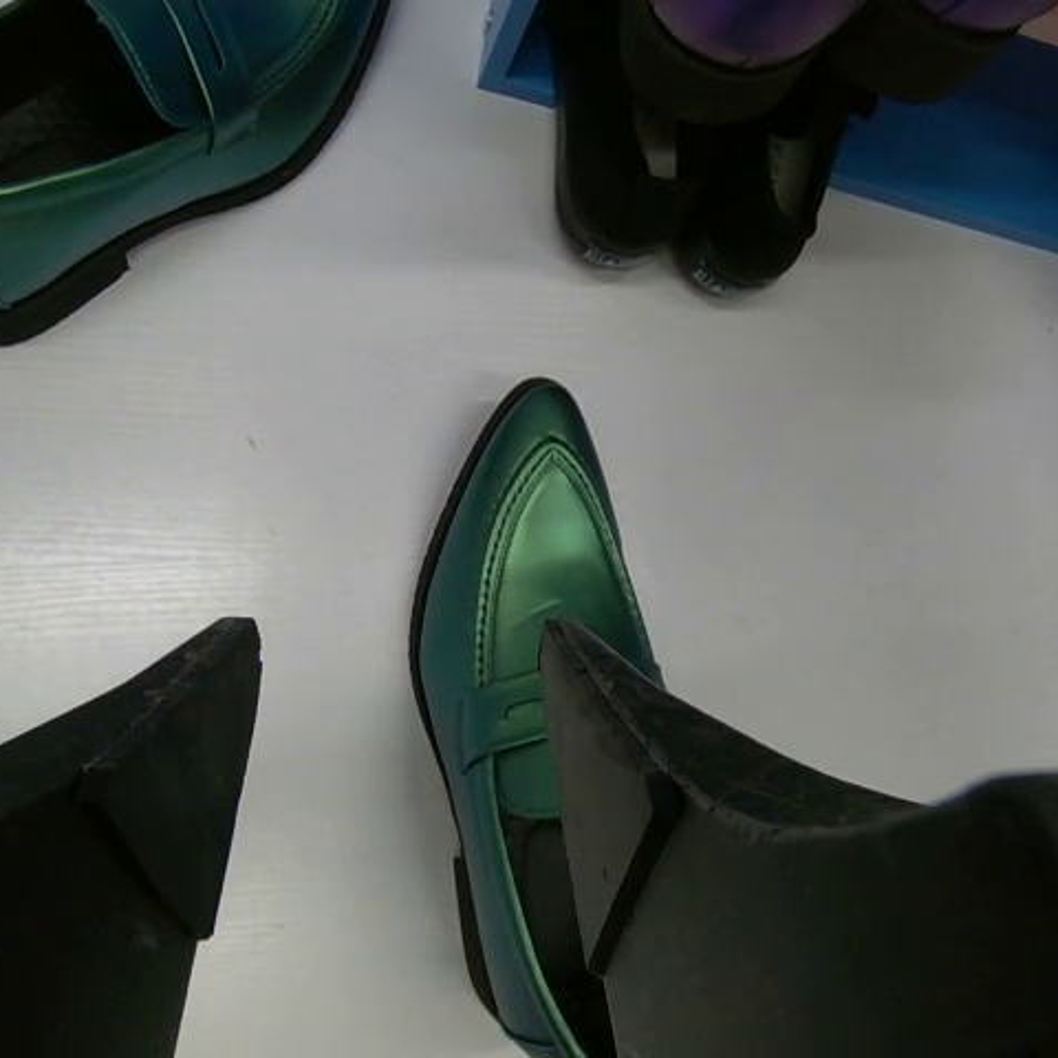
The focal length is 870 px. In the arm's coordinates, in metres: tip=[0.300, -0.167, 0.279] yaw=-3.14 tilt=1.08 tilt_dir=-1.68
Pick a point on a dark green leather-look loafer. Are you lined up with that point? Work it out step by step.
Dark green leather-look loafer: pixel (60, 131)
Where the gripper would land if lowered straight down: (306, 673)
Offset right in the image: about -0.116 m
Offset up in the image: about 0.233 m
Image right, in the arm's axes = (cos(yaw), sin(yaw)) = (cos(-3.14), sin(-3.14)) = (-1.000, -0.002)
Image up, in the arm's axes = (-sin(yaw), cos(yaw)) = (0.002, -1.000)
Move = offset right * image right + offset up * image up = -0.116 * (-1.000, -0.002) + 0.233 * (0.002, -1.000) = (0.116, -0.233) m
Goal = tip + move = (0.300, -0.167) + (0.116, -0.233) = (0.416, -0.400) m
Length of the move = sqrt(0.116^2 + (-0.233)^2) = 0.260 m
Lined up (within 0.02 m)? 0.260 >= 0.02, so no
